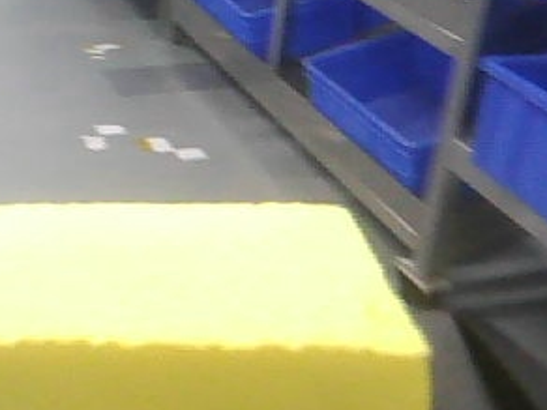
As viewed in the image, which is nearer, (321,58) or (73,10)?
(321,58)

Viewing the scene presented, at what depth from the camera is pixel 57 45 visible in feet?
8.419

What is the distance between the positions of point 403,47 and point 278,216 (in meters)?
2.155

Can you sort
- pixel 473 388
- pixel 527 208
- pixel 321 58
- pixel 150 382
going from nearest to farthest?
1. pixel 150 382
2. pixel 473 388
3. pixel 527 208
4. pixel 321 58

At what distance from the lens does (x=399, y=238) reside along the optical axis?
1.957 m

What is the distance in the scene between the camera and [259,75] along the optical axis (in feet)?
7.598

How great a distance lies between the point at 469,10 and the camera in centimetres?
154.7

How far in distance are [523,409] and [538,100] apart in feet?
4.409

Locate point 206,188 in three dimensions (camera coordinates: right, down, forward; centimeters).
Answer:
(-14.5, -3.6, 204.3)

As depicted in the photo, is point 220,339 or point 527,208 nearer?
point 220,339

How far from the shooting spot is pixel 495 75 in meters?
1.463

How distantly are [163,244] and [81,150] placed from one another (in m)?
2.056

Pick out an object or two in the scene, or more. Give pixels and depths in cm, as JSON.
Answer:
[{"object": "yellow foam block", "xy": [141, 343], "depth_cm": 8.0}]

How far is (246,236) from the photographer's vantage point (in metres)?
0.102

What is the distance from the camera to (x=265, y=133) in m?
2.282

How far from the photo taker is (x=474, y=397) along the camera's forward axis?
0.330 feet

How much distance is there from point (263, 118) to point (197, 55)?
39.6cm

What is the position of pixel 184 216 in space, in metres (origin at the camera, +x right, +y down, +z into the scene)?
(-0.010, 0.001, 0.108)
